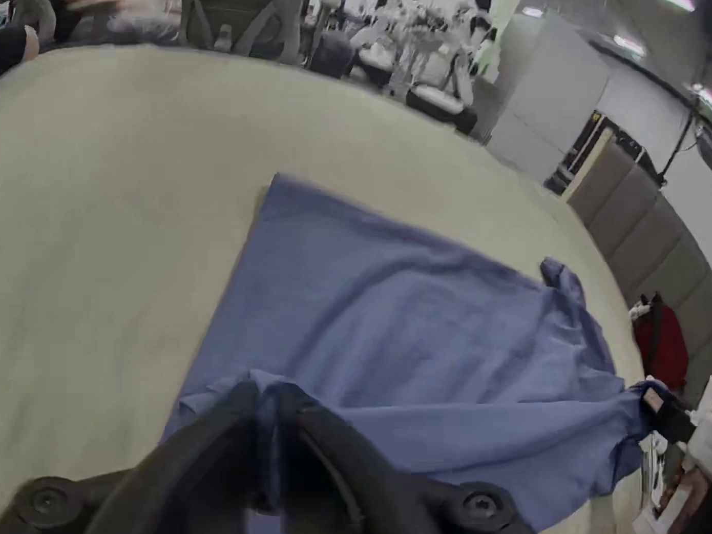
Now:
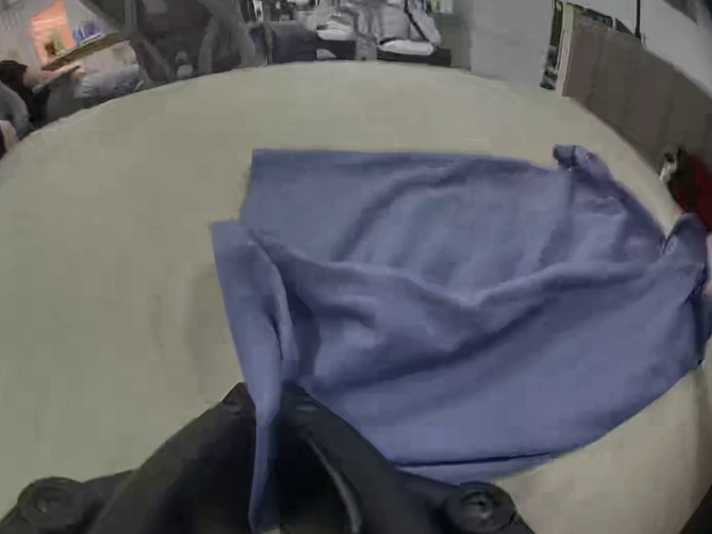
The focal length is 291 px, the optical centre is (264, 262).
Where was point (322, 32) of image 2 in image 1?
[365, 52]
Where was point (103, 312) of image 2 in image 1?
[77, 294]
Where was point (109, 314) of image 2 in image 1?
[83, 298]
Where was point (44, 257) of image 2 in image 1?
[26, 203]
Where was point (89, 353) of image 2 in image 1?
[55, 335]
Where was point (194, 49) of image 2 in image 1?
[242, 26]
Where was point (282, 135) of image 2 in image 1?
[301, 158]
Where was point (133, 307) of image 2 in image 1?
[110, 300]
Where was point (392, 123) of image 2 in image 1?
[405, 185]
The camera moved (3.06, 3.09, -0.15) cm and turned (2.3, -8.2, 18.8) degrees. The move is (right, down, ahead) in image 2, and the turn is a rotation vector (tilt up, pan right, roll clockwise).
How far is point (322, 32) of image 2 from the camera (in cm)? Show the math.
Same point in image 1: (365, 52)
Lens distortion: too large to triangulate
Estimated depth ≈ 258.6 cm
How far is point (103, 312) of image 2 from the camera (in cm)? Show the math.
Same point in image 1: (77, 294)
Lens distortion: too large to triangulate
Estimated depth ≈ 20.3 cm
